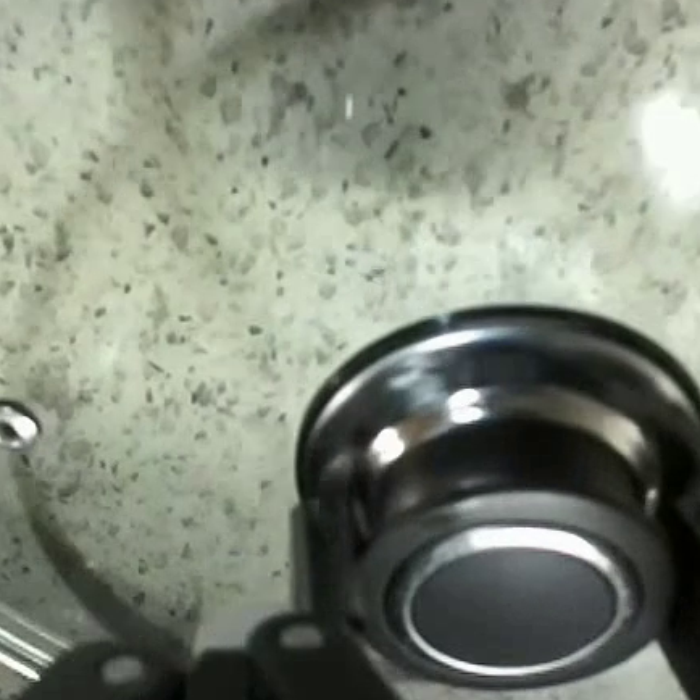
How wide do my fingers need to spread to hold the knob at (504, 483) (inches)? About 2.1 in
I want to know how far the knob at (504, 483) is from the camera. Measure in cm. About 15.1 cm
